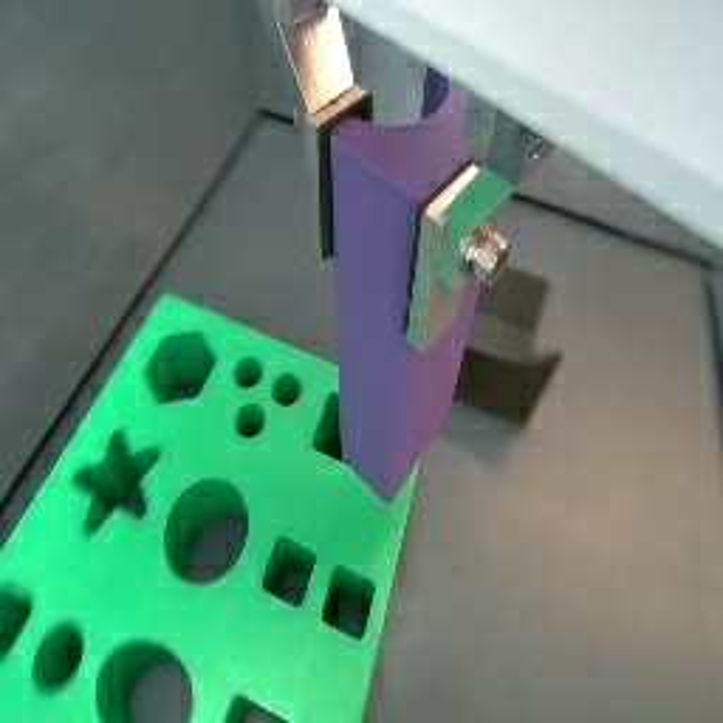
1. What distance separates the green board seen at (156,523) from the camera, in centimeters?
It's about 28.0 centimeters away.
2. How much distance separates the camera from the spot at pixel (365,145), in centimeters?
Somewhere near 12.6 centimeters.
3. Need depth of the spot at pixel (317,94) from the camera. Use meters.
0.126 meters.
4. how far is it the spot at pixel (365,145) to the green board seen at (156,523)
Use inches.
Best guess: 9.2 inches.
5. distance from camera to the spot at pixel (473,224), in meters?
The depth is 0.105 meters.
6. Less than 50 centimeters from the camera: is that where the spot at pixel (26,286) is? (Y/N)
Y
